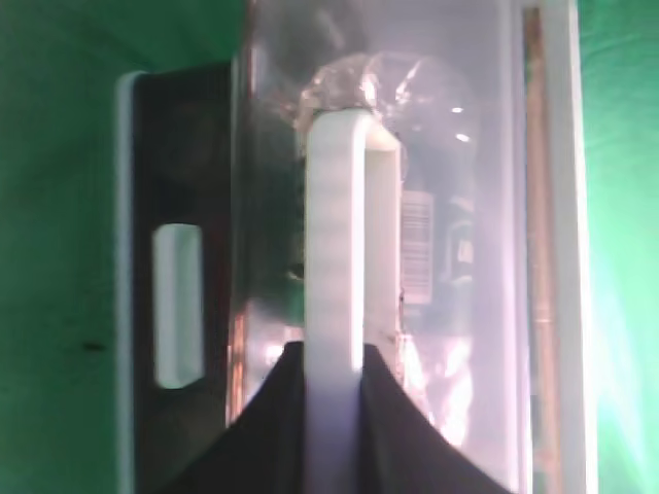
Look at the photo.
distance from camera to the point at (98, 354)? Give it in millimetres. 327 millimetres
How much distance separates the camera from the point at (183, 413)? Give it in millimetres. 325 millimetres
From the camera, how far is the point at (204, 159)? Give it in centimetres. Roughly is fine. 33 centimetres
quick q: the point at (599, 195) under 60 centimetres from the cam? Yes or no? yes
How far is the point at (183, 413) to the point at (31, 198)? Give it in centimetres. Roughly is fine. 16 centimetres
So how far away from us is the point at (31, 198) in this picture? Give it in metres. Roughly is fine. 0.29 metres
